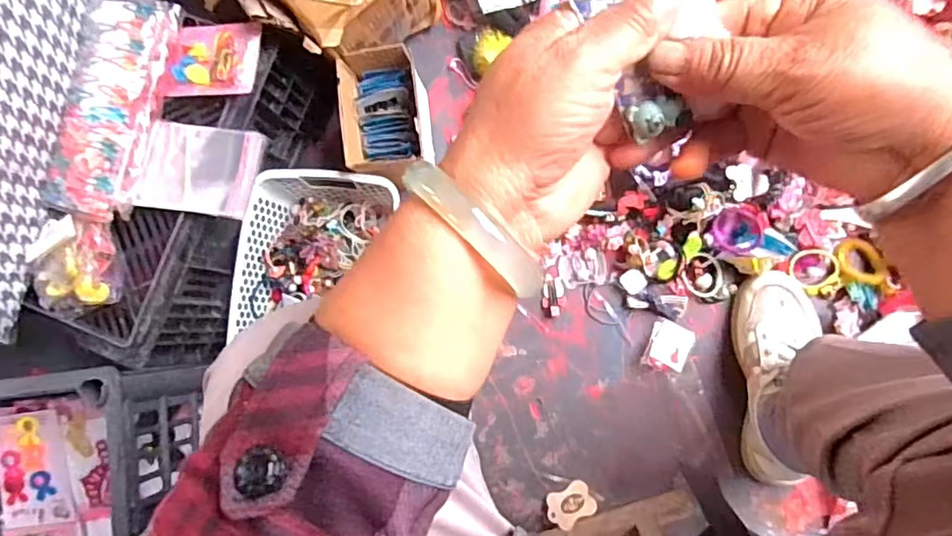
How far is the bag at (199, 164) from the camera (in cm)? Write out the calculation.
Endpoints: (145, 160), (257, 174)
Real size ≈ 11.9 cm
Size in the image = sqrt((257 - 145)^2 + (174 - 160)^2) = 113 px
Focal length ≈ 580 px
Depth = focal length * real size / size in the image = 580 * 11.9 / 113 = 61.1 cm
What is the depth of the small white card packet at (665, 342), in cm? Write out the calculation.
Endpoints: (675, 322), (659, 369)
Real size ≈ 6.0 cm
Size in the image = sqrt((675 - 659)^2 + (369 - 322)^2) = 50 px
Depth = focal length * real size / size in the image = 580 * 6.0 / 50 = 69.6 cm
